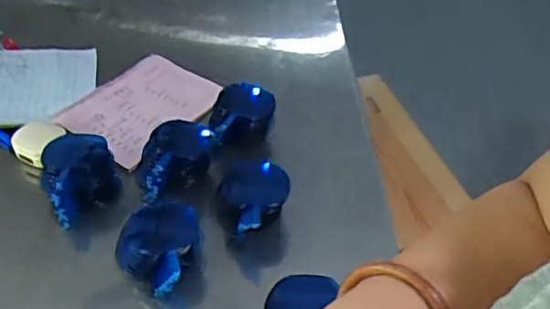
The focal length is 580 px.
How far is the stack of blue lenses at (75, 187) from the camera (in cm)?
61.3
